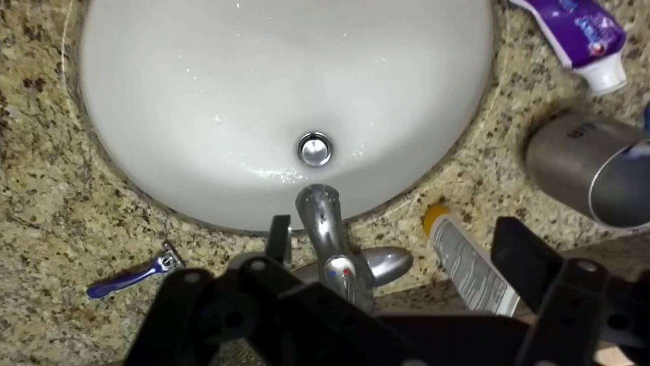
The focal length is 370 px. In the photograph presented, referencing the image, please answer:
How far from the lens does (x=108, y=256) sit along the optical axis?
0.43m

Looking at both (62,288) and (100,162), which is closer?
(100,162)

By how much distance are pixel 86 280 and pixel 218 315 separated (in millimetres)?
419

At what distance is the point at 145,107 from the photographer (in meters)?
0.37

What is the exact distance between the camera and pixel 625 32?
31.8 centimetres

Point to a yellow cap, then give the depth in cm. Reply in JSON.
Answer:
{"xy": [434, 217], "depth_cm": 39.8}

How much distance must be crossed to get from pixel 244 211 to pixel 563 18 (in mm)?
359

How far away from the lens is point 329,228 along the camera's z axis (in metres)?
0.34

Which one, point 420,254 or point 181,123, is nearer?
point 181,123

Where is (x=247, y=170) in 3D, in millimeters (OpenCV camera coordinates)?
(-84, -16, 404)

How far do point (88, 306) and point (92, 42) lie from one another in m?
0.31

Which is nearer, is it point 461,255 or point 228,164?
point 461,255

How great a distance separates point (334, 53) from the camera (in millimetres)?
351

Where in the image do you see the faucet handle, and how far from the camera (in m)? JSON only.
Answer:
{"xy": [339, 272], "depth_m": 0.322}

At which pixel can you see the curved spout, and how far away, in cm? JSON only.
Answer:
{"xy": [320, 208], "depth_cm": 33.4}

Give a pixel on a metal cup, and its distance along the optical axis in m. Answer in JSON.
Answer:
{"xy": [573, 163], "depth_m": 0.317}

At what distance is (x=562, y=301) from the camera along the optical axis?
0.09 meters

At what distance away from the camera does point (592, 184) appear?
29.7cm

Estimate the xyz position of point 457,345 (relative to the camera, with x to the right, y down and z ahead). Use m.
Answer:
(0.030, 0.037, 0.086)

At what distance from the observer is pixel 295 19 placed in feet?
1.11

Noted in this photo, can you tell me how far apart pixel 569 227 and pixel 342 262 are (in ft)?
0.94
